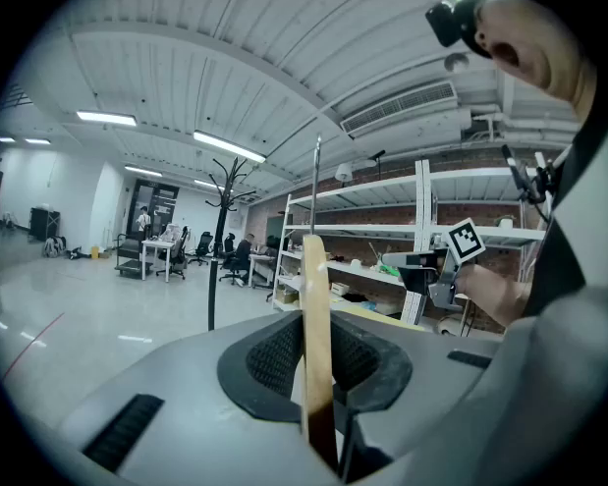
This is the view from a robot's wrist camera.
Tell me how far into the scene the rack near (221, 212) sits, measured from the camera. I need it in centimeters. 92.6
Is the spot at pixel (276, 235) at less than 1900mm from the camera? No.
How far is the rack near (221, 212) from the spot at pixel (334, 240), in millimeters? 1797
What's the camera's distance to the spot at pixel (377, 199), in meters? 1.642
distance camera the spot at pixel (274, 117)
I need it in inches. 66.0
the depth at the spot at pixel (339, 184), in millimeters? 2463
